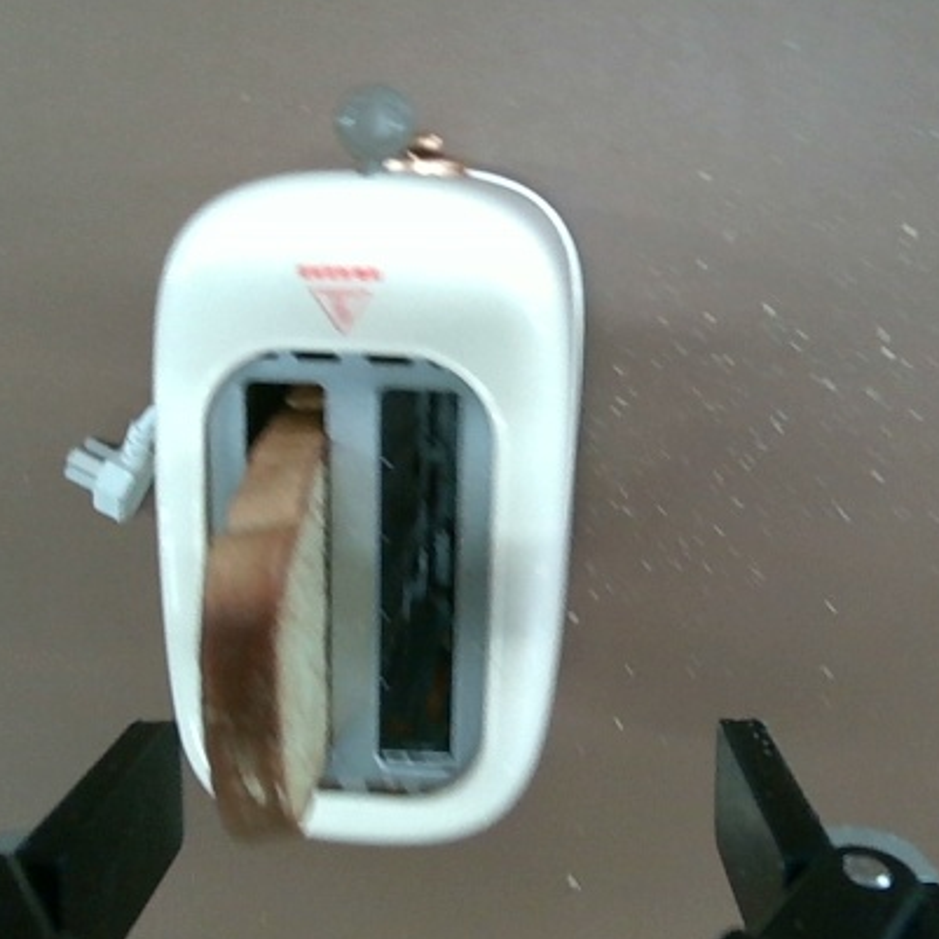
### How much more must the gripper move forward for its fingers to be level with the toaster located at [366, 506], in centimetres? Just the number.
11.7

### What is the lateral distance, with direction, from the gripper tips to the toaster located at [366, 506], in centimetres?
left 3.4

